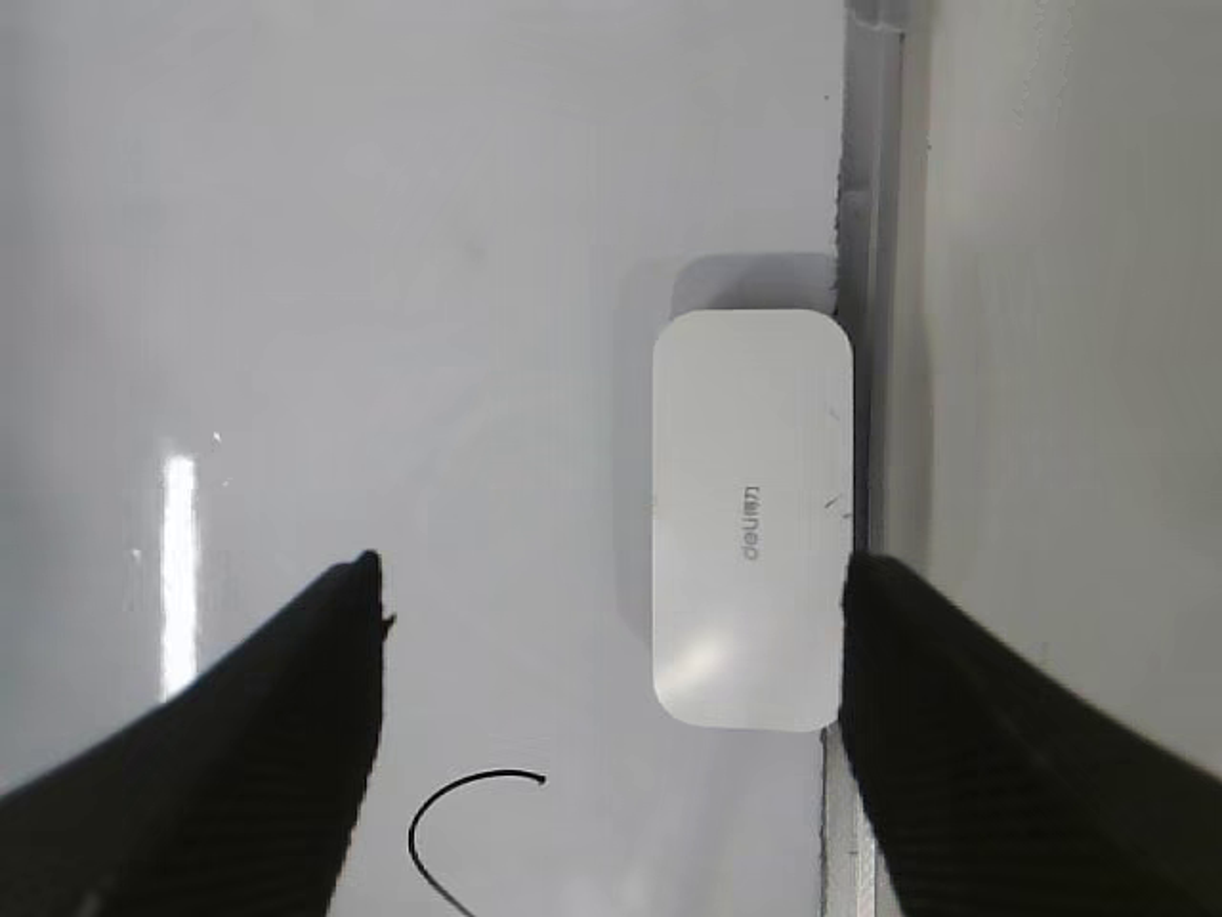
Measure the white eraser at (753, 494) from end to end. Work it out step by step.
True size ≈ 13.0 cm
Opposite edges: (753, 310), (753, 726)
Size in pixels = 726 − 310 = 416 px
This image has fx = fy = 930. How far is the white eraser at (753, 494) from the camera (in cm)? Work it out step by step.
Depth = focal length × true size ÷ size in pixels = 930 × 13.0 ÷ 416 = 29.1 cm
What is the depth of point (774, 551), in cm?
28.7
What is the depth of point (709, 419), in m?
0.289
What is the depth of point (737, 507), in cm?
28.8
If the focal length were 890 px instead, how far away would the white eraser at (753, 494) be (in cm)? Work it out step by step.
Depth = focal length × true size ÷ size in pixels = 890 × 13.0 ÷ 416 = 27.8 cm
